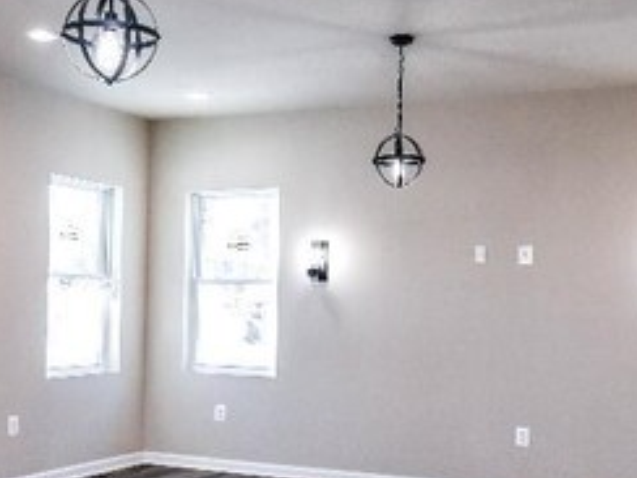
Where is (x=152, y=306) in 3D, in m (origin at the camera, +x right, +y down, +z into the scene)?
(-1.34, 0.56, 8.22)

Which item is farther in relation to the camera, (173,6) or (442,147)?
(442,147)

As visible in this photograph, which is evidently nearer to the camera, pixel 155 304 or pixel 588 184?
pixel 588 184

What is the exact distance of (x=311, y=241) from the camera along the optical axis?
25.3ft

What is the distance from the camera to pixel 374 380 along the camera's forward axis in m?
7.39

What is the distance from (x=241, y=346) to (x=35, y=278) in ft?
5.78

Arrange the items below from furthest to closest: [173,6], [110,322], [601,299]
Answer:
[110,322]
[601,299]
[173,6]

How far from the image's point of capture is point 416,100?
24.0 ft

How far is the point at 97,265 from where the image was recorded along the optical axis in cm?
786

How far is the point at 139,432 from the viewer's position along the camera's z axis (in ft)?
26.7

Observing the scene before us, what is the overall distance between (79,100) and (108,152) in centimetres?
50

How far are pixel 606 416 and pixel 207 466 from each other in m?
3.12

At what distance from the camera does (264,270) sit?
7955mm

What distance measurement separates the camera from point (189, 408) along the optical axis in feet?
26.3

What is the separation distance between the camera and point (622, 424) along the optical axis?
6542 millimetres

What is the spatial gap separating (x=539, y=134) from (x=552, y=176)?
305mm

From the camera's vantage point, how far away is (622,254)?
666 centimetres

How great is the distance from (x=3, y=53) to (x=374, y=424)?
3.54 m

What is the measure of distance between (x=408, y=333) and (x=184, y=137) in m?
2.45

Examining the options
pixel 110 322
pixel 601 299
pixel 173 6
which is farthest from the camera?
pixel 110 322

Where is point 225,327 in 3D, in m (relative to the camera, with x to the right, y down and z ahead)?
(-0.74, 0.72, 8.08)

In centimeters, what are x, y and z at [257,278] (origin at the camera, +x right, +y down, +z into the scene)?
(-48, 32, 797)

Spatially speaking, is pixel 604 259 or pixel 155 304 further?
pixel 155 304
